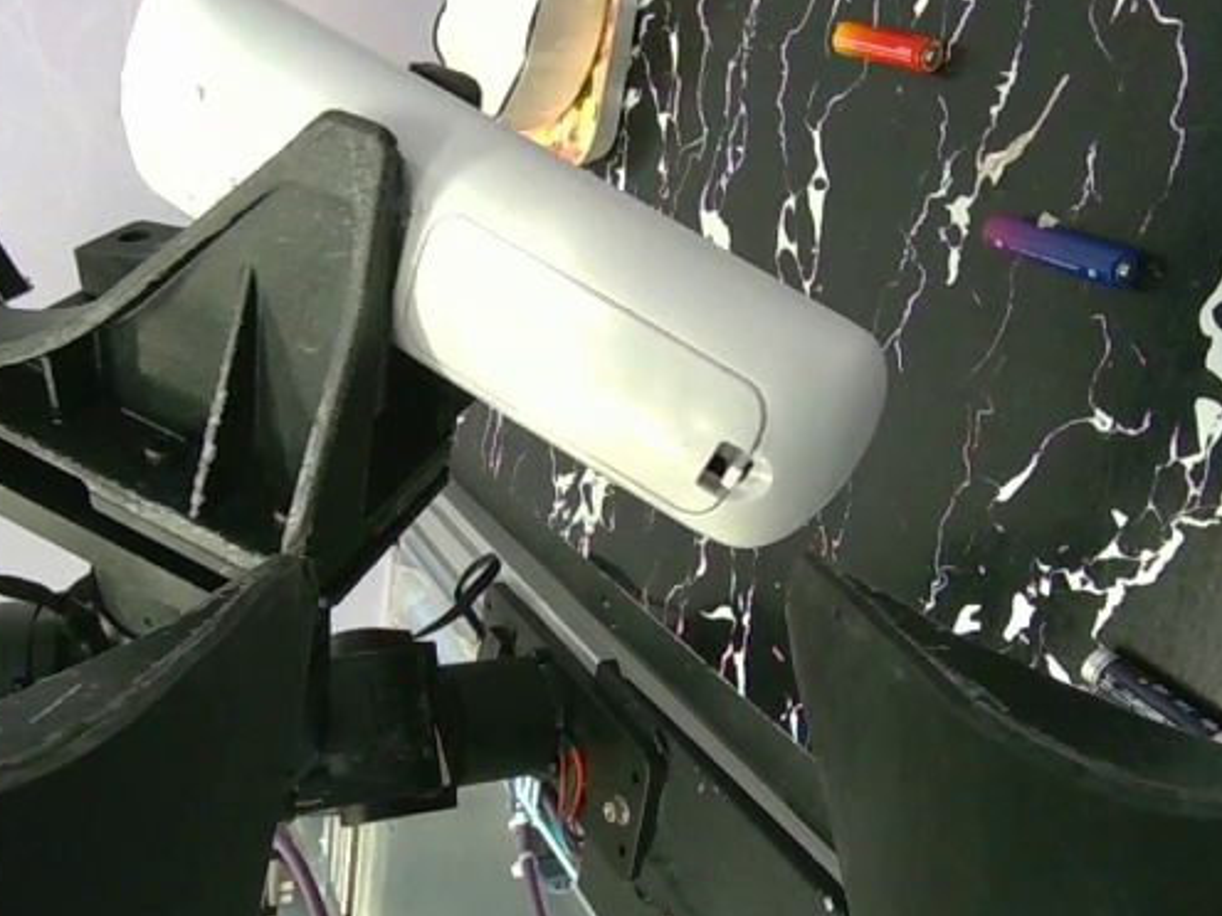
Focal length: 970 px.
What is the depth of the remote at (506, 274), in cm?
16.3
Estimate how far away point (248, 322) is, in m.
0.165
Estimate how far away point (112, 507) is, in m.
0.183
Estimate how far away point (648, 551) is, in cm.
45.3
